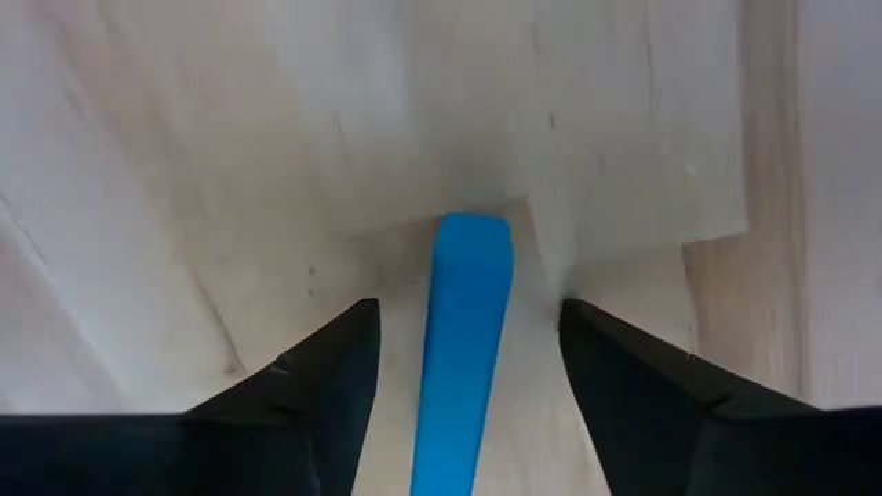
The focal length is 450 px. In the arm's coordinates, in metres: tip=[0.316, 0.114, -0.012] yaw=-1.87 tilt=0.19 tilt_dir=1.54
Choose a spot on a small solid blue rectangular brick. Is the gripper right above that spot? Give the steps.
Small solid blue rectangular brick: at (462, 338)
Spot straight below the gripper: (483, 321)
Error right in the picture ≈ -0.003 m
Error up in the picture ≈ 0.007 m (measured in the arm's xy plane; from this camera angle, the point appears below the landing spot)
Picture right, in the arm's axes = (cos(yaw), sin(yaw)) = (cos(-1.87), sin(-1.87)) = (-0.295, -0.956)
Picture up, in the arm's axes = (-sin(yaw), cos(yaw)) = (0.956, -0.295)
Move = error right × picture right + error up × picture up = -0.003 × (-0.295, -0.956) + 0.007 × (0.956, -0.295) = (0.008, 0.001) m
Goal = tip + move = (0.316, 0.114) + (0.008, 0.001) = (0.324, 0.115) m
Length of the move = √(0.008² + 0.001²) = 0.008 m
Lined up (within 0.02 m)? 0.008 < 0.02, so yes
